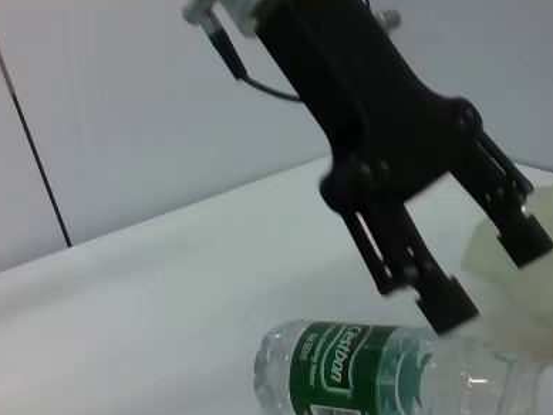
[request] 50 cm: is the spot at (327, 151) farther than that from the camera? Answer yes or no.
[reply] Yes.
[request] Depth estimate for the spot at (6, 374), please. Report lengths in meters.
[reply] 0.666
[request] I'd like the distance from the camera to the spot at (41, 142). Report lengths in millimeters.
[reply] 910
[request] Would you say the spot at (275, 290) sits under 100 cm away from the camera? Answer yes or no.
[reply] Yes.
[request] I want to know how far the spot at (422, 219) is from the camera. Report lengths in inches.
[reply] 29.6
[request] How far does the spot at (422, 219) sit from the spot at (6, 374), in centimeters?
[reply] 36.1
